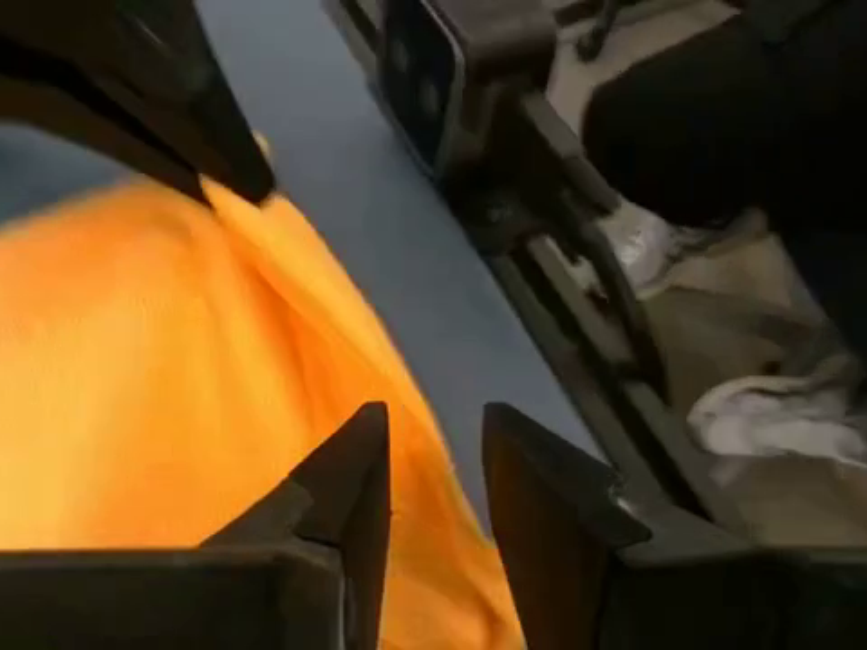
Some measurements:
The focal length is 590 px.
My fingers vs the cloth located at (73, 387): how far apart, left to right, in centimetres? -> Left by 9 cm.
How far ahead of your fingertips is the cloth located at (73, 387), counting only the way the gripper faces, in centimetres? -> 4 cm.
